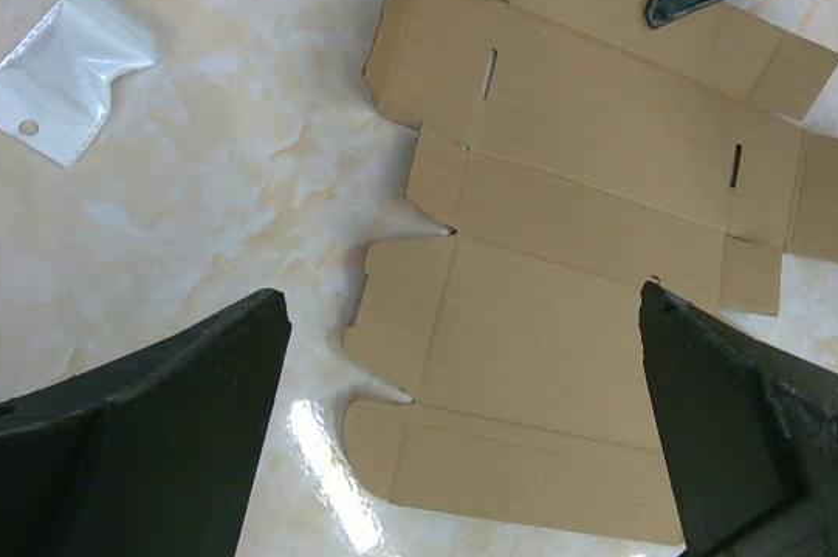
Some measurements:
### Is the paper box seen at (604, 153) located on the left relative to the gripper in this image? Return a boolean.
false

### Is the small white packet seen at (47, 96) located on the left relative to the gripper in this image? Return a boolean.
true

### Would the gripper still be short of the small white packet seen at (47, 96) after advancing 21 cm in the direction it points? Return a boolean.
false

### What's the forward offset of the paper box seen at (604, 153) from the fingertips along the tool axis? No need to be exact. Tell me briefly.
19 cm along the approach axis.

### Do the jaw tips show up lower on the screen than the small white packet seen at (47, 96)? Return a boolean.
True.

